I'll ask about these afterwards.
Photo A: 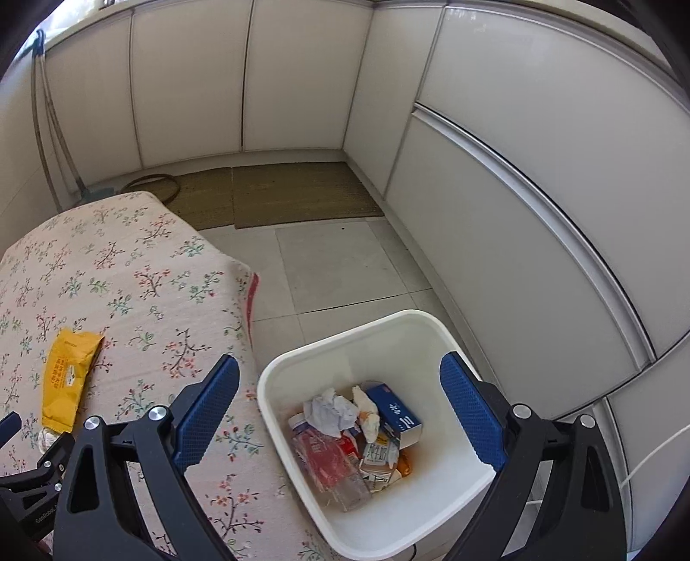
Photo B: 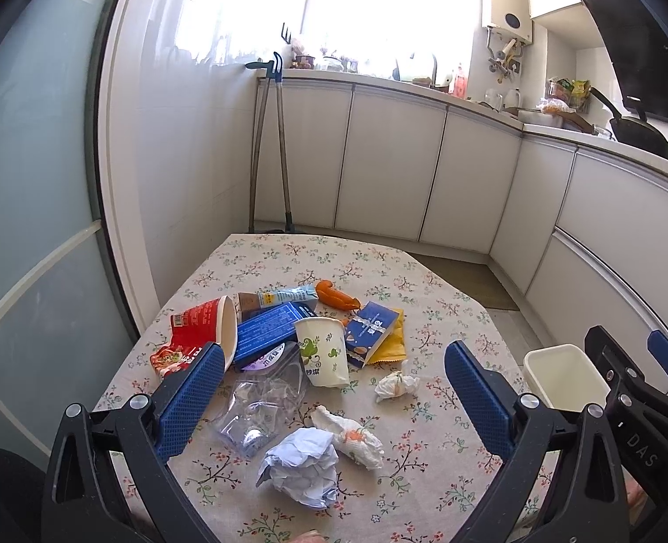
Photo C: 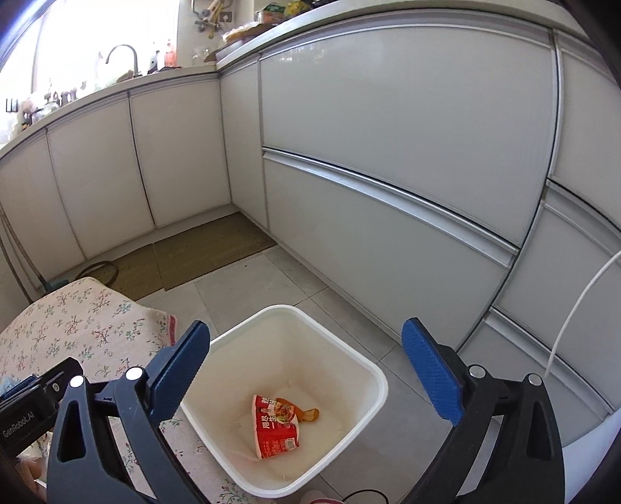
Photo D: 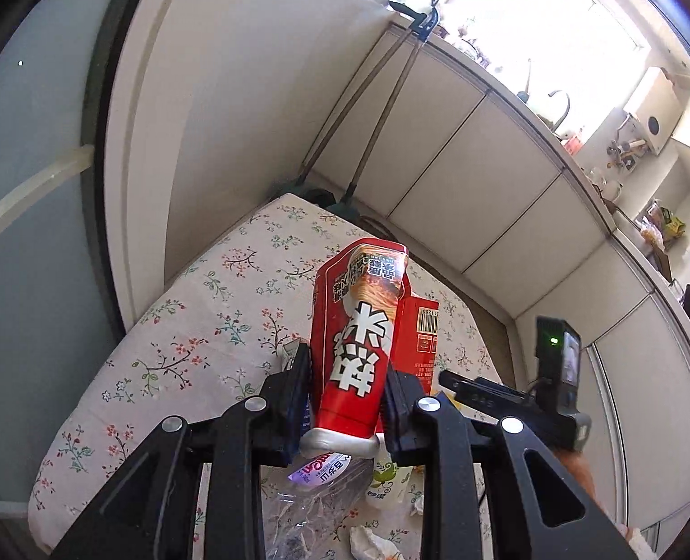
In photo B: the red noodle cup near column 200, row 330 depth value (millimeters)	302
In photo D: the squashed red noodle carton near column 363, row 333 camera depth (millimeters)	89
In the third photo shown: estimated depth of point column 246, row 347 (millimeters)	348
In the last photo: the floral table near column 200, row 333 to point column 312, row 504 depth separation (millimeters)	56
